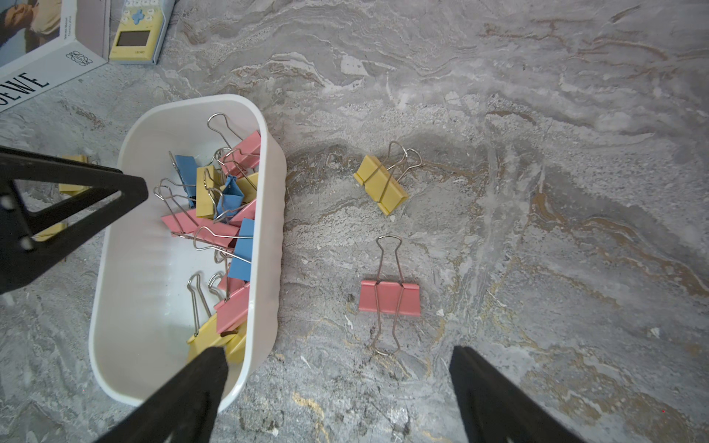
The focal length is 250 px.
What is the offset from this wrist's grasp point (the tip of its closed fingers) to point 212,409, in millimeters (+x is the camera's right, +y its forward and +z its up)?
(-45, -9, -11)

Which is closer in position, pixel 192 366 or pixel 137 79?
pixel 192 366

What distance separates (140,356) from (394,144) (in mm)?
310

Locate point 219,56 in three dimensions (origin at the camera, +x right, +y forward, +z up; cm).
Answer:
(-15.6, 32.2, 19.6)

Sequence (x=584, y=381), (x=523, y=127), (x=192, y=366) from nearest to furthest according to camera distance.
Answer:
(x=192, y=366)
(x=584, y=381)
(x=523, y=127)

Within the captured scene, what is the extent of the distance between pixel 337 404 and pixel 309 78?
312 millimetres

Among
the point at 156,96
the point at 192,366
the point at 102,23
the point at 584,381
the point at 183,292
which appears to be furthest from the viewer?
the point at 102,23

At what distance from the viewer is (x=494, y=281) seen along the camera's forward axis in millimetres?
208

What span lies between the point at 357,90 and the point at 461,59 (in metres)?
0.105

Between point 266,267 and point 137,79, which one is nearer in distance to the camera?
point 266,267

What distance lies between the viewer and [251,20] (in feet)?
1.041

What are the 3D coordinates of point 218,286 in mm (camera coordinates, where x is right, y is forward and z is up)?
(-120, 246, -63)

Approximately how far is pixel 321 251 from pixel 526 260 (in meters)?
0.179

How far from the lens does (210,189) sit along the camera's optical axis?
0.758 ft

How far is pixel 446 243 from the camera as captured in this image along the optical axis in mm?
221

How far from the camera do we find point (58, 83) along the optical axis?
39.5cm

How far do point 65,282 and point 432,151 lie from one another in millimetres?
481

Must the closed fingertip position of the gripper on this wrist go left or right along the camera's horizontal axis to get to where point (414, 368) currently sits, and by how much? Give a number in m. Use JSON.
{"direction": "right", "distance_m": 0.063}

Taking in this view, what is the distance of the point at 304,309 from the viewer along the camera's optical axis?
9.57 inches

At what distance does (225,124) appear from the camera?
0.265 meters

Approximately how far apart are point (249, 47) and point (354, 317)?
324 millimetres

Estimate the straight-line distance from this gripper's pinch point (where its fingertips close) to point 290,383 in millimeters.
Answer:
176

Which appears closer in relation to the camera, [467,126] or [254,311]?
[254,311]

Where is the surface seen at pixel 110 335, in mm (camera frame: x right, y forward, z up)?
(-209, 225, -99)

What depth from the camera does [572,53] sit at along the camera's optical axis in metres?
0.219

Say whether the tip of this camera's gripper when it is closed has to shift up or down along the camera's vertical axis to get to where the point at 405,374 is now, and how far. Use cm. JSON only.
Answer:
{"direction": "down", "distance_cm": 7.5}

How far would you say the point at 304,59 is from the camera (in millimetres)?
288
